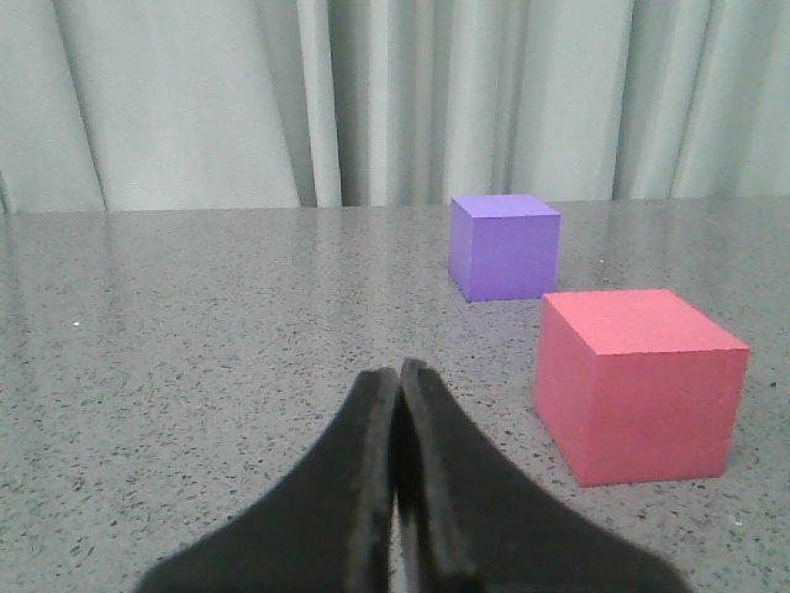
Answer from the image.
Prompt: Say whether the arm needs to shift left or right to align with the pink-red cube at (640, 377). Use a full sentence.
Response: The lateral correction needed for the pink-red cube at (640, 377) is to the right.

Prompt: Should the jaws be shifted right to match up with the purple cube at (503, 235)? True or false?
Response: True

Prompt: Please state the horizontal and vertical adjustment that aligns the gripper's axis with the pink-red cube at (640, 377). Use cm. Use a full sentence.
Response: To line the gripper up with the pink-red cube at (640, 377) in its own frame, it should move 9.4 cm to the right and 4.7 cm down.

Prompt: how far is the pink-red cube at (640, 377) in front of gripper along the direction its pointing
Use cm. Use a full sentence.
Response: For the fingertips to be even with the pink-red cube at (640, 377), the arm must advance 10.4 cm.

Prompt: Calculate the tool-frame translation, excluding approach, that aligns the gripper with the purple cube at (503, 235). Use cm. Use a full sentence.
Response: In the tool frame, pointing the fingers straight at the purple cube at (503, 235) calls for a shift of 7.5 cm to the right and 4.7 cm down.

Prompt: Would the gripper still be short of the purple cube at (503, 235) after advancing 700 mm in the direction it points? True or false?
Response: False

